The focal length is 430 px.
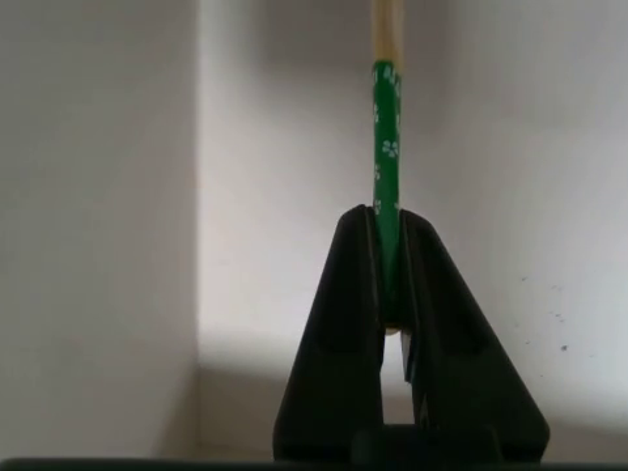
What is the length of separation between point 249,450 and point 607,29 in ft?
1.006

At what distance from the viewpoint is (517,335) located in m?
0.223

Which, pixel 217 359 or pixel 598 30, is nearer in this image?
pixel 598 30

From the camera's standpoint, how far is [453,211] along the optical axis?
0.684 feet

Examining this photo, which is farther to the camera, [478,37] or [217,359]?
[217,359]

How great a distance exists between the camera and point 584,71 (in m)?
0.174

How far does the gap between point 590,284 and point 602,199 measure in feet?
0.148

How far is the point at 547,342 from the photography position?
0.727ft

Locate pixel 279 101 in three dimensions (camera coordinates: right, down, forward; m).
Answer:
(-0.016, -0.064, 0.206)

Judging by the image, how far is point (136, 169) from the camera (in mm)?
176

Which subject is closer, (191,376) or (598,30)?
(598,30)

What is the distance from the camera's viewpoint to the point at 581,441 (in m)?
0.238

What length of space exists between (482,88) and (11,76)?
0.556ft

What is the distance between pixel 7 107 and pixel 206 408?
0.725 feet

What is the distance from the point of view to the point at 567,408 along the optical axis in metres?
0.231

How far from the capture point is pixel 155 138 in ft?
0.610

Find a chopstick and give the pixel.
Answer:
[386, 131]

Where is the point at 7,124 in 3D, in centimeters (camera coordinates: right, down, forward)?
(-7.8, -2.8, 11.7)
